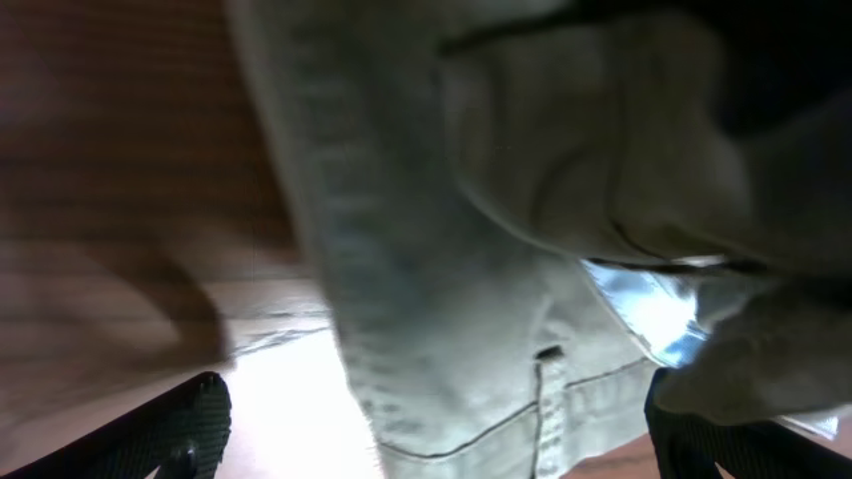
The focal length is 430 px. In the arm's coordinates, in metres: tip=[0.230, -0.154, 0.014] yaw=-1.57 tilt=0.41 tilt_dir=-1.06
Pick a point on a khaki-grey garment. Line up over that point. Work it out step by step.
Khaki-grey garment: pixel (498, 370)
Where the gripper would land: (393, 342)
Error right in the image ≈ 0.032 m
Error up in the image ≈ -0.014 m
Image right, in the arm's axes = (cos(yaw), sin(yaw)) = (cos(-1.57), sin(-1.57)) = (0.001, -1.000)
Image up, in the arm's axes = (-sin(yaw), cos(yaw)) = (1.000, 0.001)
Move = error right × image right + error up × image up = 0.032 × (0.001, -1.000) + (-0.014) × (1.000, 0.001) = (-0.014, -0.032) m
Goal = tip + move = (0.230, -0.154) + (-0.014, -0.032) = (0.216, -0.186) m
Distance to move = √((-0.014)² + (-0.032)²) = 0.035 m
Lined up already (within 0.02 m)? 0.035 ≥ 0.02, so no
